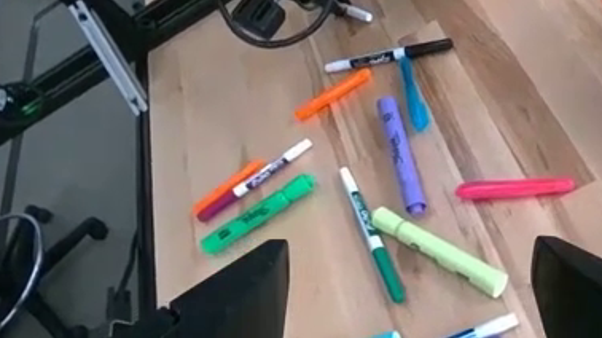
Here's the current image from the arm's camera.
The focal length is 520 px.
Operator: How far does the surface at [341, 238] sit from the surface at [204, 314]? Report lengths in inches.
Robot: 14.7
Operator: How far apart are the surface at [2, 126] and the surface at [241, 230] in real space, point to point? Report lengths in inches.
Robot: 19.8
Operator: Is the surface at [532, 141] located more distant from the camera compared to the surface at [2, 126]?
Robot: Nope.
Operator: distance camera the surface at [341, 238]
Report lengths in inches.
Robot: 17.4
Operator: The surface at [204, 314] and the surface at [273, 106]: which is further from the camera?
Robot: surface at [273, 106]
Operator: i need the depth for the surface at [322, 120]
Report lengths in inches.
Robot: 20.4
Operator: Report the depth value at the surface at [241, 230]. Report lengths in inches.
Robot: 19.4
